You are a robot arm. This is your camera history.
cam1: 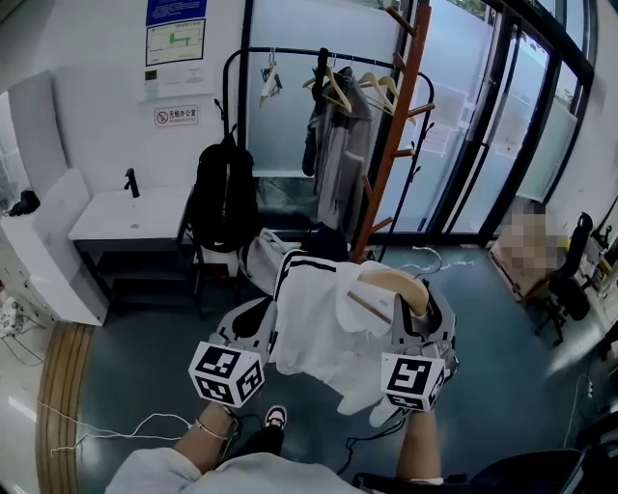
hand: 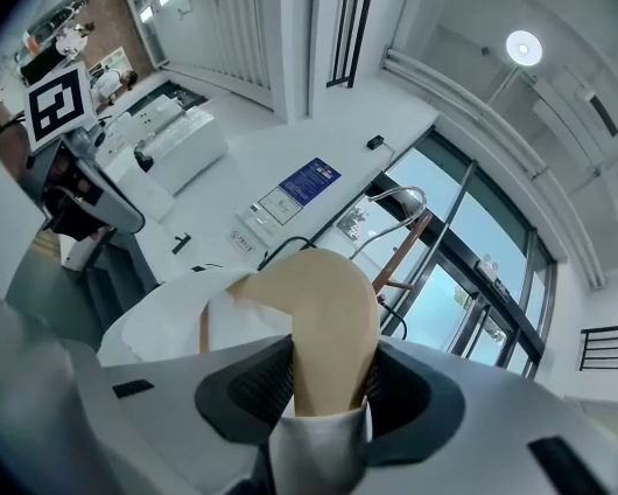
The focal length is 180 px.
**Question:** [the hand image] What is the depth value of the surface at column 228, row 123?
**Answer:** 5.5 ft.

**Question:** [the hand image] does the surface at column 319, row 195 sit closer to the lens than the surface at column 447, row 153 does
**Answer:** Yes.

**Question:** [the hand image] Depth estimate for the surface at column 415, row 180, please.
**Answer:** 6.2 ft.

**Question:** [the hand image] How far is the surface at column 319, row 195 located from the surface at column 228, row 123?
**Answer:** 4.7 ft.

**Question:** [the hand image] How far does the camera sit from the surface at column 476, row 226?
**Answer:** 5.6 ft.

